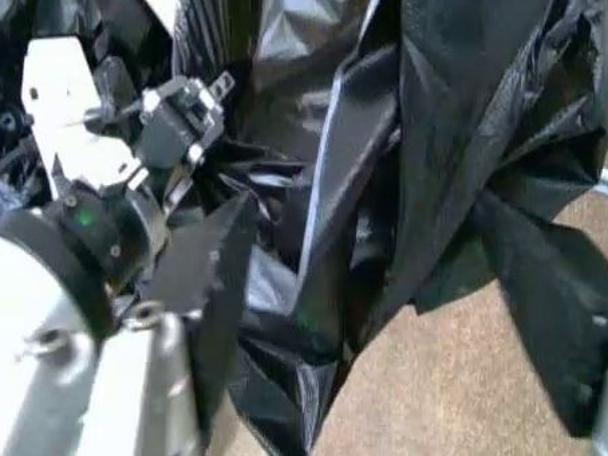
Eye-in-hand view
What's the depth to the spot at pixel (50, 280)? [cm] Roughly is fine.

19 cm

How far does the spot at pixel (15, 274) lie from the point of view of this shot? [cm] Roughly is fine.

19 cm

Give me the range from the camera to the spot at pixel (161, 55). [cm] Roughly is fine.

74 cm

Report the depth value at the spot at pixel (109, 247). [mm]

214 mm

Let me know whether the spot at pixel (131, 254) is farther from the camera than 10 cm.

yes

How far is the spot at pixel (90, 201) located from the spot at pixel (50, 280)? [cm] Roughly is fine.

4 cm

